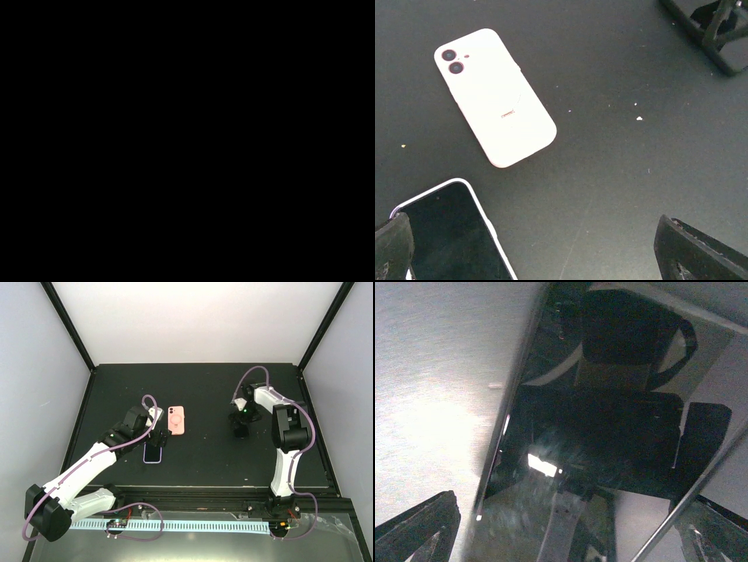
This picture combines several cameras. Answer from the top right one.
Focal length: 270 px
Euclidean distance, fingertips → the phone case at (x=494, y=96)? 7.9 in away.
